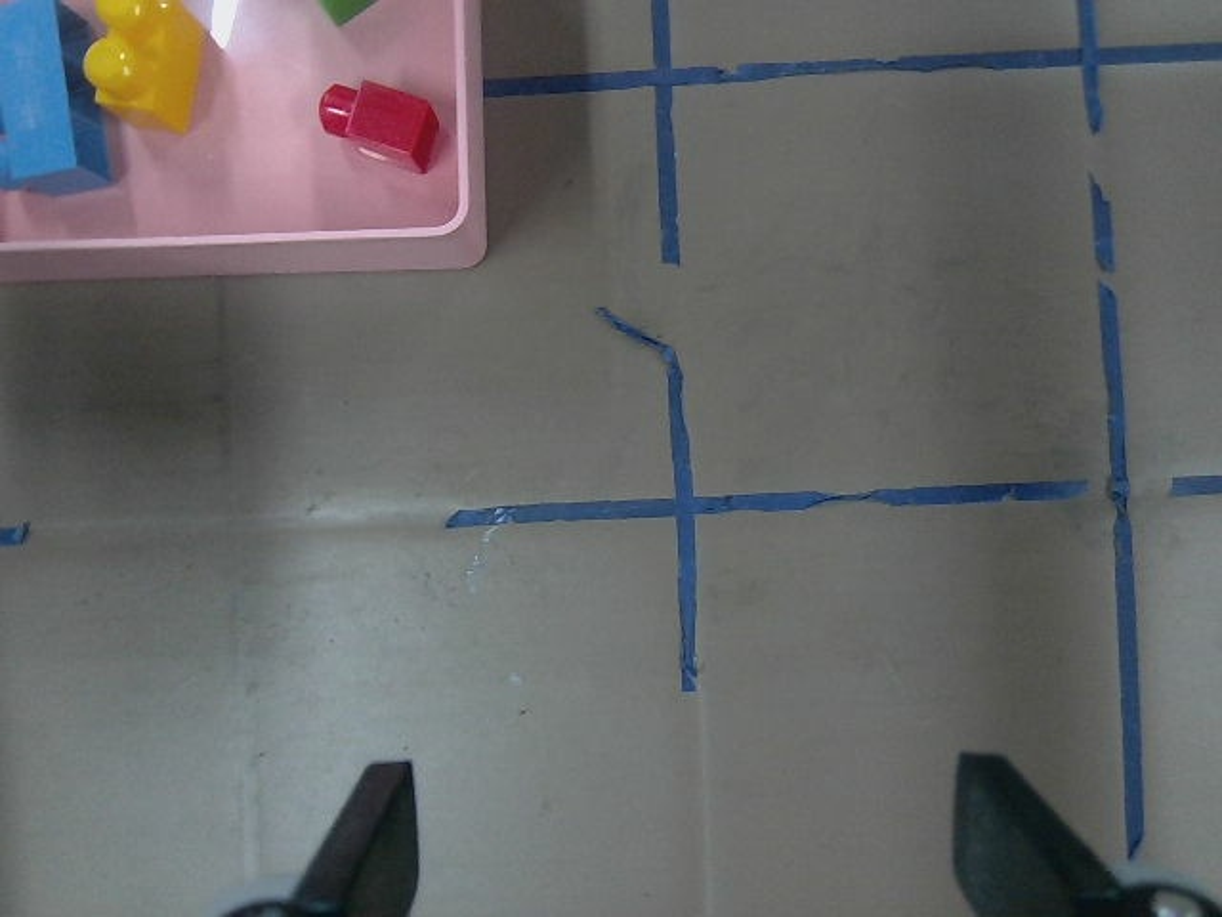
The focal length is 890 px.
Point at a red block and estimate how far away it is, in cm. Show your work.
Pixel: (388, 123)
Edges: (320, 100), (434, 140)
Span in pixels = sqrt((434 - 320)**2 + (140 - 100)**2) = 121 px
True span ~ 6.2 cm
Distance = focal length * true span / span in pixels = 890 * 6.2 / 121 = 45.6 cm
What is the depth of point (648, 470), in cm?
49.1
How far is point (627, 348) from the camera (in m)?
0.49
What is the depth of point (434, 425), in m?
0.49
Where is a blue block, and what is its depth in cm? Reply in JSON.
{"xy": [52, 144], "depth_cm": 46.8}
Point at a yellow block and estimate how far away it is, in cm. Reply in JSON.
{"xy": [142, 67], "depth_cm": 45.6}
